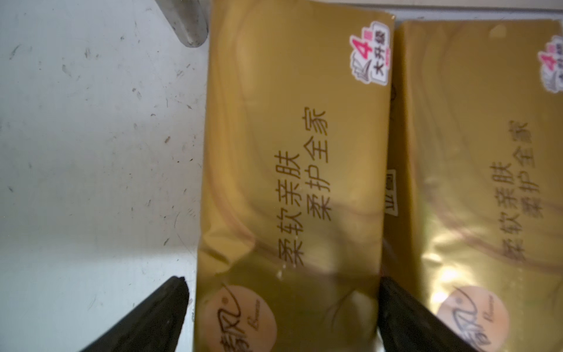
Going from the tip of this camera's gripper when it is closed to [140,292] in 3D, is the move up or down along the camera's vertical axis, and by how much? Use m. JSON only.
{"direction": "down", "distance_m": 0.029}

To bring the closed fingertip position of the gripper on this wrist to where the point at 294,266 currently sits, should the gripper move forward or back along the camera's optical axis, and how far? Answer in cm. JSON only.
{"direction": "back", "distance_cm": 1.9}

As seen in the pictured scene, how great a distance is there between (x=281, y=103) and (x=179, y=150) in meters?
0.102

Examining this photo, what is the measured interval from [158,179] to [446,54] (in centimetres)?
18.2

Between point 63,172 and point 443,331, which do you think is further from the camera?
point 63,172

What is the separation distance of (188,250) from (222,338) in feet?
0.275

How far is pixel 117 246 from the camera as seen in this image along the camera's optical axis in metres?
0.141

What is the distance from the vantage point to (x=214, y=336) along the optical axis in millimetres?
76

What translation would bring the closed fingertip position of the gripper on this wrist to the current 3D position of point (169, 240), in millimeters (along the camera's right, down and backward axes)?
(-82, -6, -49)

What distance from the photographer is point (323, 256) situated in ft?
0.255

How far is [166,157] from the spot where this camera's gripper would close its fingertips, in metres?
0.116

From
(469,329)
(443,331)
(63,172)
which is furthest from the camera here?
(63,172)

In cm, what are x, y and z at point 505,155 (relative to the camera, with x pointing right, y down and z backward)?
(10.0, -0.8, -8.7)

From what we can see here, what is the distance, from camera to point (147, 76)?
0.473 ft

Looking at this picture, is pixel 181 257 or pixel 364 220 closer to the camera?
pixel 364 220

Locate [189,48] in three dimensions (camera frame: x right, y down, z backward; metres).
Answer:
(-0.068, -0.089, -0.147)

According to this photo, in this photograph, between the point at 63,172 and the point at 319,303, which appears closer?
the point at 319,303

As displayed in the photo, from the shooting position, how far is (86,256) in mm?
139

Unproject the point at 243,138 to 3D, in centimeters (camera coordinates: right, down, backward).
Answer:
(-1.4, -1.3, -7.7)

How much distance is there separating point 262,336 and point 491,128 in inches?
5.02

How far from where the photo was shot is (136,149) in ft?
0.469

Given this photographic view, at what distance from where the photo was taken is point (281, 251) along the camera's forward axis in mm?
76

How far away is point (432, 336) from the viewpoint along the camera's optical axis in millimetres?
62

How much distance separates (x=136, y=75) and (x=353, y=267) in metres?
0.182

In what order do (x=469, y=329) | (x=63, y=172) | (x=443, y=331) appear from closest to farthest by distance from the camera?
(x=443, y=331)
(x=469, y=329)
(x=63, y=172)

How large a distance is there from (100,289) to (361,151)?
192 millimetres

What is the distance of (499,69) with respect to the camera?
0.087m
